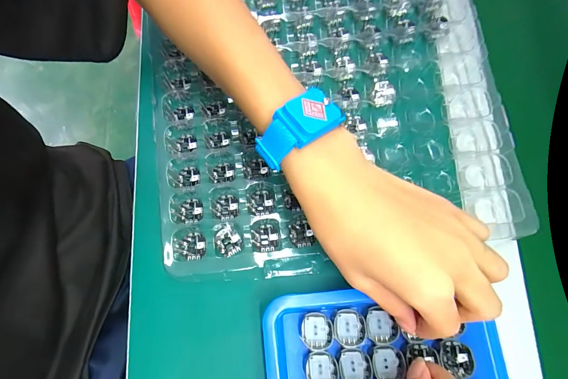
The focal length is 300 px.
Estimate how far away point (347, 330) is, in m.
0.24
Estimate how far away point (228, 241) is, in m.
0.26
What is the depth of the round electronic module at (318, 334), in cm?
24.2
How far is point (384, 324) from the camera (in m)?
0.24
